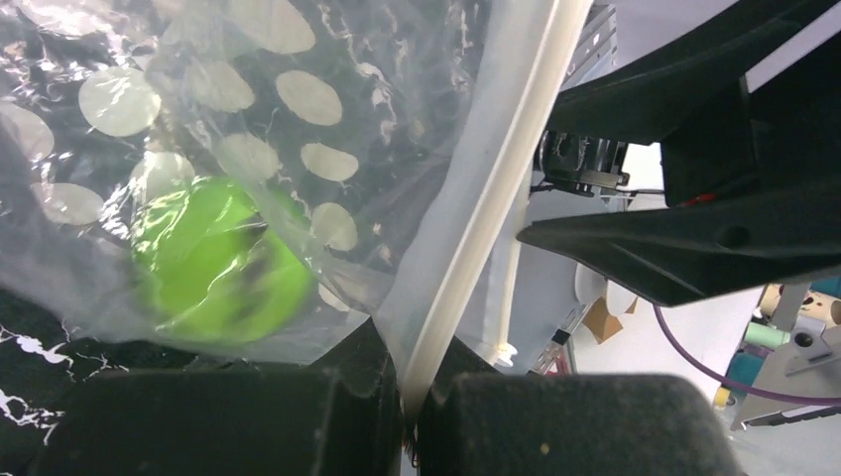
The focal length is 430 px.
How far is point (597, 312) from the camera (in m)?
0.949
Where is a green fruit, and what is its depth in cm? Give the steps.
Position in the image: (226, 287)
Opposite edges: (151, 201), (262, 336)
Span in the image = √((262 − 151)² + (336 − 201)²) = 175 px
Physical span ≈ 13.2 cm
Depth = focal length × physical span / span in the image = 430 × 13.2 / 175 = 32.4 cm
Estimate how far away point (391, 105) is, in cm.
32.6
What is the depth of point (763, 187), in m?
0.168
